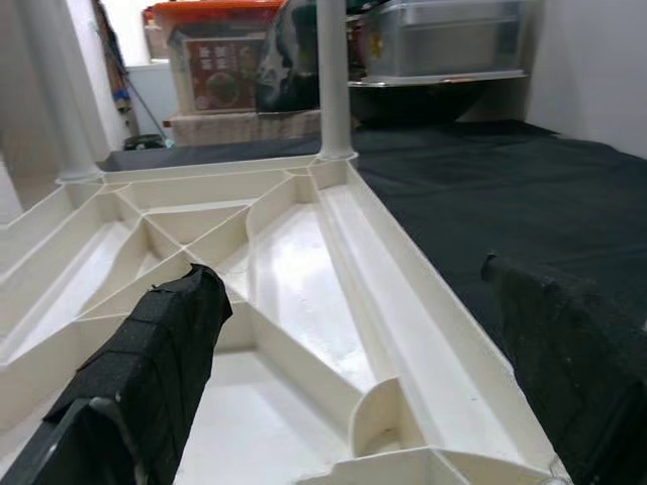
From the viewpoint of this photo, point column 373, row 298 is 12 inches away.
Looking through the camera, point column 236, row 104 is about 44 inches away.
Of point column 242, row 386 and the orange-lidded box at column 217, row 61, the more remote from the camera is the orange-lidded box at column 217, row 61.
The range from the camera to point column 40, row 233 is 16 inches.
The depth at point column 95, row 207 is 17 inches.
Measured from the camera, point column 199, row 269 is 4 inches away.
